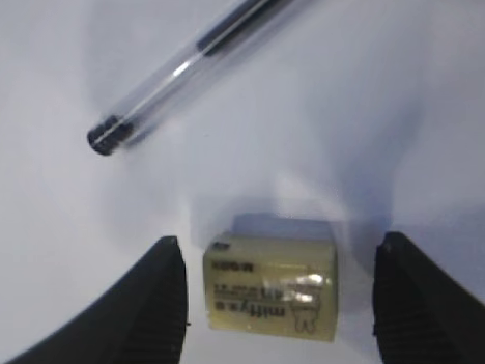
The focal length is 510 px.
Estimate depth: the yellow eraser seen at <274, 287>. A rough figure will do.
Its depth is about 5in.
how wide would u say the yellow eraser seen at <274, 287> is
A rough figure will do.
Approximately 1in.
